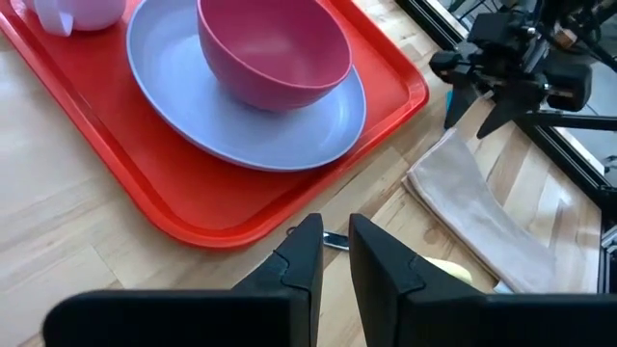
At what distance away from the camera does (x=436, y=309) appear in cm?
4.8

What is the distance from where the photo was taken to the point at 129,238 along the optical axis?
231mm

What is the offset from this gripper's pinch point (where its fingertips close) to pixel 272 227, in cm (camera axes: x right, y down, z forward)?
(-4.2, 2.4, 15.3)

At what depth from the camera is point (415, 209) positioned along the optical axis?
381 mm

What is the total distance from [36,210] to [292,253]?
23.3 cm

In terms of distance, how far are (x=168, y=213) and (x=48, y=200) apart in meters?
0.080

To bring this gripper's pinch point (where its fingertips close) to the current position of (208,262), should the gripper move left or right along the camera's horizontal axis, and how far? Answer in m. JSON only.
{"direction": "left", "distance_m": 0.091}

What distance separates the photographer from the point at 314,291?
0.239 ft

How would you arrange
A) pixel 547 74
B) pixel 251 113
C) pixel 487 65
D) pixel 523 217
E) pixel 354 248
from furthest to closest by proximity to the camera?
pixel 523 217, pixel 487 65, pixel 547 74, pixel 251 113, pixel 354 248

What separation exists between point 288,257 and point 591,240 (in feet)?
2.236

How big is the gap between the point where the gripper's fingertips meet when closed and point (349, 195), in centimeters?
23.8

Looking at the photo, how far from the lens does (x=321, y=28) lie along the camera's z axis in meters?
0.339

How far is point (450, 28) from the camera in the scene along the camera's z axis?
2.234ft

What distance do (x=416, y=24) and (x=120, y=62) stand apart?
1.911 ft

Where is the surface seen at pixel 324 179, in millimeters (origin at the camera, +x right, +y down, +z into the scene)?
(14, 3, 311)

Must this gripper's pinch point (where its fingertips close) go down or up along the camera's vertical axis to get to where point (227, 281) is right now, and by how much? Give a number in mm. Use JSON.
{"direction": "down", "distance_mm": 64}

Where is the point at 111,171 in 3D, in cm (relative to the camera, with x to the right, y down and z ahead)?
(-15.2, -0.4, 23.7)

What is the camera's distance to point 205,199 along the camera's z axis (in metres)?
0.270

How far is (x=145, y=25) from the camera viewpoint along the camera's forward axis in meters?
0.299

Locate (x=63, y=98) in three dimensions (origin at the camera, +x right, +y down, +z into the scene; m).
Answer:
(-0.196, -0.061, 0.244)

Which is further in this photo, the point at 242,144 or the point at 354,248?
the point at 242,144

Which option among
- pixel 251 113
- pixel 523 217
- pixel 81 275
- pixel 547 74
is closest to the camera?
pixel 81 275

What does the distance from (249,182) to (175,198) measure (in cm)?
6.6

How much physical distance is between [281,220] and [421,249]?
177 mm

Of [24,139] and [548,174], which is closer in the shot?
[24,139]

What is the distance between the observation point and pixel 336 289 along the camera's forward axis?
284 mm

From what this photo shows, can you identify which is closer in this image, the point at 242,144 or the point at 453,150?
the point at 242,144
